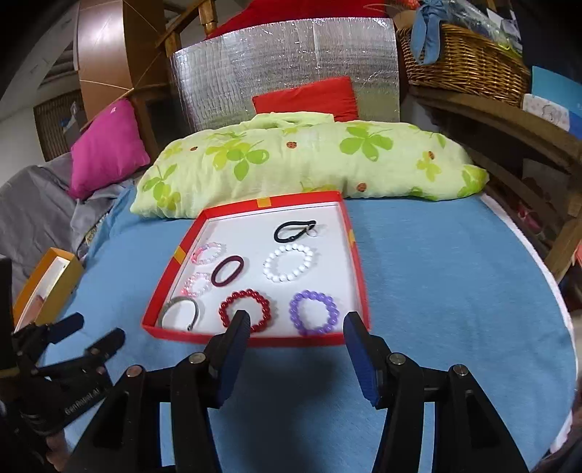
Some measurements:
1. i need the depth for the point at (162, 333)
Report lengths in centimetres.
Maybe 22.2 cm.
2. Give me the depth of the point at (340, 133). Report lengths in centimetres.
It's roughly 36.6 cm from the lens.
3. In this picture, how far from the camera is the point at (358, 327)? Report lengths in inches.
Depth: 4.0 in.
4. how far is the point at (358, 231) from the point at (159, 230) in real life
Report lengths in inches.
Looks like 16.9 in.
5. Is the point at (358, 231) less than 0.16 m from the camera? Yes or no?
No
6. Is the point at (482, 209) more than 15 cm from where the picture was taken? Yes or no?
Yes
